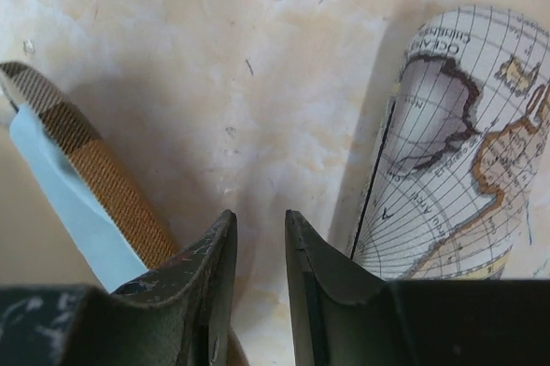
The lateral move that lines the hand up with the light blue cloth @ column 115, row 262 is 68 millimeters to the left.
